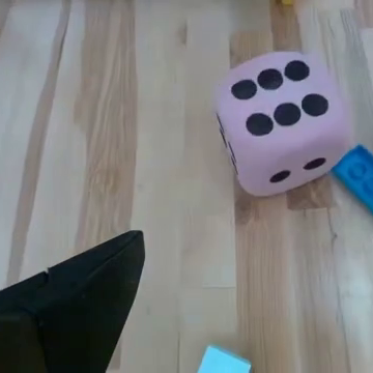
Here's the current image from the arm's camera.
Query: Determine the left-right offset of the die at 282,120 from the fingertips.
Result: right: 18 mm
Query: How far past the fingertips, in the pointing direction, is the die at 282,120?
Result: 123 mm
